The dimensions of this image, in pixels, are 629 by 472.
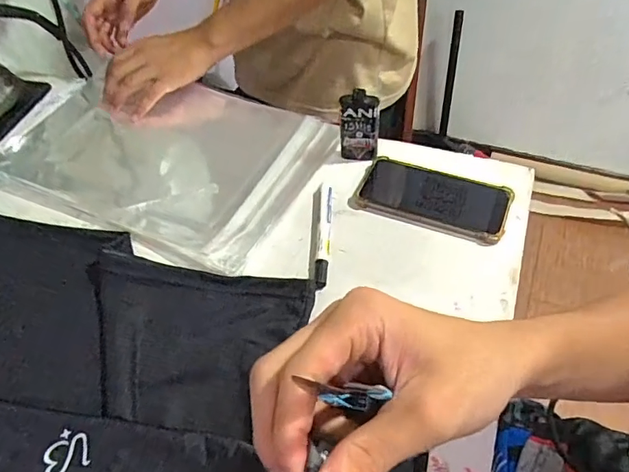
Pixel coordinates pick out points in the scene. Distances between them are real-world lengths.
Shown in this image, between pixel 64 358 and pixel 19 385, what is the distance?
41 mm

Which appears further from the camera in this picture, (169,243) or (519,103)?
(519,103)

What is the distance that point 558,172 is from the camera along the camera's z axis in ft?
5.580

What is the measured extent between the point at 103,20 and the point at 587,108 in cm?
147.4

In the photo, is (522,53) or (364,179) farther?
(522,53)

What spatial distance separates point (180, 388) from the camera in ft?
1.407

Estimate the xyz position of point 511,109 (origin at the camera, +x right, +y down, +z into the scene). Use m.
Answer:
(0.684, -0.439, 1.686)

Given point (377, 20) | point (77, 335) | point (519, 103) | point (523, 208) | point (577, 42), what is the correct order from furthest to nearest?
point (519, 103) → point (577, 42) → point (377, 20) → point (523, 208) → point (77, 335)

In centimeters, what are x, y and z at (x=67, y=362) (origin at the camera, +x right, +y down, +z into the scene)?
(-22.5, 11.5, 45.1)

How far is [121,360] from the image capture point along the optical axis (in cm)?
45.2

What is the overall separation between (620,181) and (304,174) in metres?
1.491

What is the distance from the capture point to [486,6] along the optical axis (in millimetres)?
1377

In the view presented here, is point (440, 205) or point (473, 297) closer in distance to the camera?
point (473, 297)

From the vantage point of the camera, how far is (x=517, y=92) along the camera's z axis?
5.375 feet

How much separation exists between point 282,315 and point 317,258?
0.230 ft

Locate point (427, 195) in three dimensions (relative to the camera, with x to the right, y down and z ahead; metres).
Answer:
(0.128, -0.045, 0.550)

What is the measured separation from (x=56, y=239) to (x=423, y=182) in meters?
0.416

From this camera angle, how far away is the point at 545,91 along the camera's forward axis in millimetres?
1599

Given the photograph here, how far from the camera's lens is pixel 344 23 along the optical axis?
747 mm

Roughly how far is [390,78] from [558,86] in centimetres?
95.4

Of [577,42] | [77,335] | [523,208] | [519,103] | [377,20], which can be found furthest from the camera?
[519,103]

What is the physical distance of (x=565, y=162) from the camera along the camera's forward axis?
1698mm

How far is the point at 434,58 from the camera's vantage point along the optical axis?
5.091 feet
